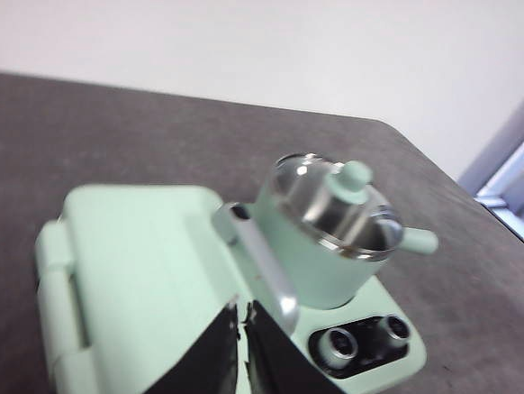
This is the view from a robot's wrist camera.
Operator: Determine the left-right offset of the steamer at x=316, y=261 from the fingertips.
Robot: 69 mm to the right
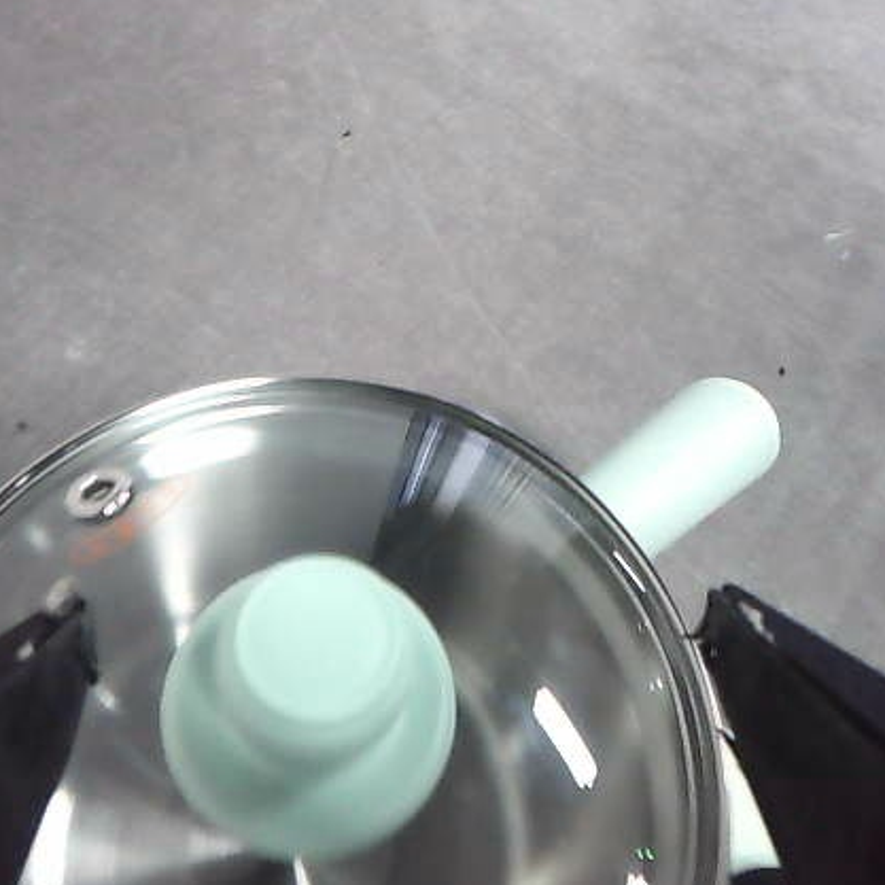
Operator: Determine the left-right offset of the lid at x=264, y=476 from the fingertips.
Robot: 32 mm to the left
